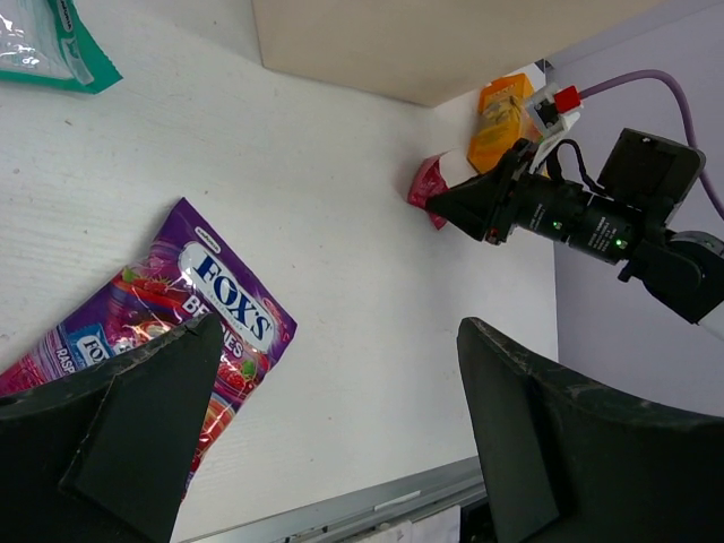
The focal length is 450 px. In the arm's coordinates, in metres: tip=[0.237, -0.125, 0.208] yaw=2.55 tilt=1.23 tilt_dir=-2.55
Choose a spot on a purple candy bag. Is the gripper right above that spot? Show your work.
Purple candy bag: pixel (192, 276)
Going straight down, the gripper lands at: (124, 338)
Offset right in the image ≈ 0.027 m
Offset up in the image ≈ 0.040 m
Image right, in the arm's axes = (cos(yaw), sin(yaw)) = (cos(2.55), sin(2.55)) = (-0.830, 0.558)
Image up, in the arm's axes = (-sin(yaw), cos(yaw)) = (-0.558, -0.830)
Move = offset right * image right + offset up * image up = 0.027 * (-0.830, 0.558) + 0.040 * (-0.558, -0.830) = (-0.045, -0.018) m
New position = tip + move = (0.237, -0.125) + (-0.045, -0.018) = (0.192, -0.143) m
Length of the move = sqrt((-0.045)^2 + (-0.018)^2) = 0.048 m
Lined up (within 0.02 m)? 0.048 >= 0.02, so no
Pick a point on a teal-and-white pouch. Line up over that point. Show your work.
Teal-and-white pouch: pixel (49, 50)
Going straight down, the gripper lands at: (124, 338)
Offset right in the image ≈ -0.063 m
Offset up in the image ≈ 0.160 m
Image right, in the arm's axes = (cos(yaw), sin(yaw)) = (cos(2.55), sin(2.55)) = (-0.830, 0.558)
Image up, in the arm's axes = (-sin(yaw), cos(yaw)) = (-0.558, -0.830)
Move = offset right * image right + offset up * image up = -0.063 * (-0.830, 0.558) + 0.160 * (-0.558, -0.830) = (-0.037, -0.168) m
New position = tip + move = (0.237, -0.125) + (-0.037, -0.168) = (0.200, -0.293) m
Length of the move = sqrt((-0.037)^2 + (-0.168)^2) = 0.172 m
Lined up before the move (within 0.02 m)? 0.172 >= 0.02, so no
